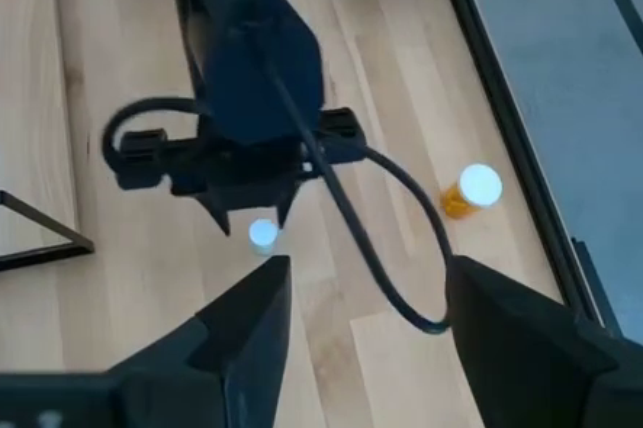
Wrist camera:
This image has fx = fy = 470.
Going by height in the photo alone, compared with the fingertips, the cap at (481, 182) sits higher.
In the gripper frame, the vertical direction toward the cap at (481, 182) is down.
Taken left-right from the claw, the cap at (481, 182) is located 15.8 cm to the right.
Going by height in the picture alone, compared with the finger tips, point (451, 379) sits lower.
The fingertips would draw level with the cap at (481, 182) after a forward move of 36.7 cm.
